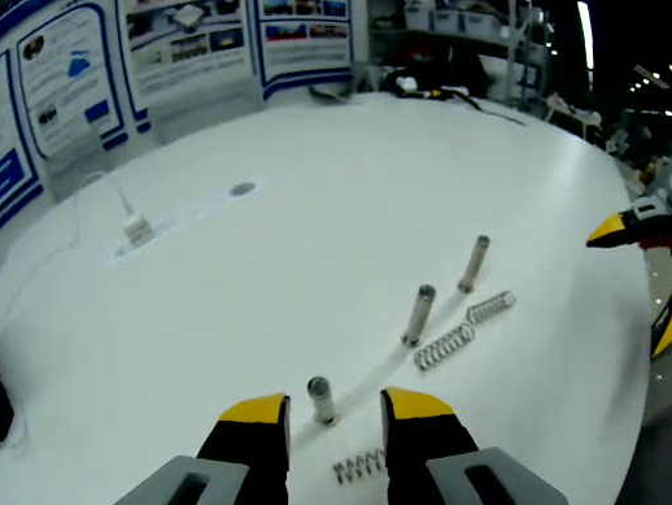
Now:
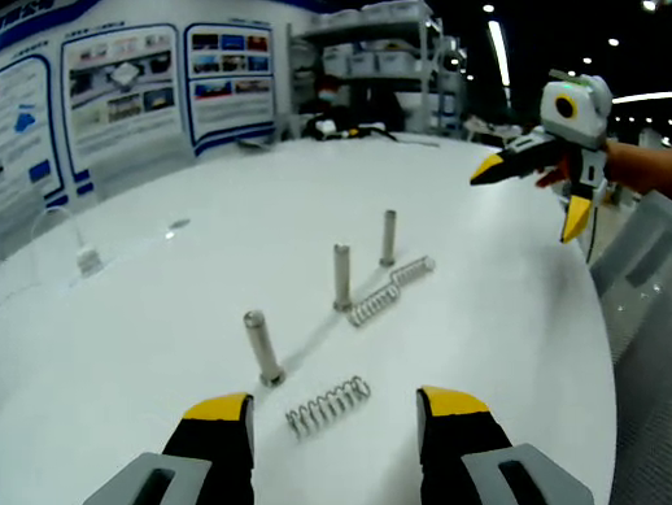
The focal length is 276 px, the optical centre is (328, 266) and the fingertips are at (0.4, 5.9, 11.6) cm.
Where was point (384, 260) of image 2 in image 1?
[463, 284]
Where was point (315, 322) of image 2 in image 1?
[380, 357]
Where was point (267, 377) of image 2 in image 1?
[321, 417]
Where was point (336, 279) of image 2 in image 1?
[412, 319]
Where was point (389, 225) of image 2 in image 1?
[479, 254]
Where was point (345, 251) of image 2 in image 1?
[430, 292]
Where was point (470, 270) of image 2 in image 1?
[547, 315]
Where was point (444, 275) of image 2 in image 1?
[522, 317]
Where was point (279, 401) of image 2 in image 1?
[328, 448]
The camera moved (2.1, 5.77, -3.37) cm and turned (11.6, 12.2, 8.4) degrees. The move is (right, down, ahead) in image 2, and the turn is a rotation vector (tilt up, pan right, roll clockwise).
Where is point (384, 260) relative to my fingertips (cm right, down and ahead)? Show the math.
In image 1: (463, 284)
Lens distortion: small
With the camera's turn undone = (463, 284) rotated by (-11.6, -12.2, -8.4) degrees = (404, 323)
Parallax in y = 323 − 260 = 63 px
Pixels from centre = 323 − 266 = 57 px
Depth = (focal length × move down − pixels from centre × move ahead) ÷ parallax = (276 × 5.77 − 57 × (-3.37)) ÷ 63 = (1592.52 − (-192.09)) ÷ 63 = 1784.61 ÷ 63 = 28.3 cm
Right of the camera = (x − centre x) × depth ÷ focal length = (384 − 328) × 28.3 ÷ 276 = 5.7 cm
Down from the camera = (y − centre y) × depth ÷ focal length = (260 − 266) × 28.3 ÷ 276 = -0.6 cm
From the fingertips = (right, down, depth) − fingertips = (5.7, -0.6, 28.3) − (0.4, 5.9, 11.6) = (5.3, -6.5, 16.7) cm
Is that point where the fingertips would close? no
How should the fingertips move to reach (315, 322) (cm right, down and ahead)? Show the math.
In image 1: (380, 357)
Lens distortion: small
With the camera's turn undone = (380, 357) rotated by (-11.6, -12.2, -8.4) degrees = (340, 416)
Parallax in y = 416 − 322 = 94 px
Pixels from centre = 416 − 266 = 150 px
Depth = (focal length × move down − pixels from centre × move ahead) ÷ parallax = (276 × 5.77 − 150 × (-3.37)) ÷ 94 = (1592.52 − (-505.5)) ÷ 94 = 2098.02 ÷ 94 = 22.3 cm
Right of the camera = (x − centre x) × depth ÷ focal length = (315 − 328) × 22.3 ÷ 276 = -1.1 cm
Down from the camera = (y − centre y) × depth ÷ focal length = (322 − 266) × 22.3 ÷ 276 = 4.5 cm
From the fingertips = (right, down, depth) − fingertips = (-1.1, 4.5, 22.3) − (0.4, 5.9, 11.6) = (-1.5, -1.4, 10.7) cm
Is that point where the fingertips would close? no
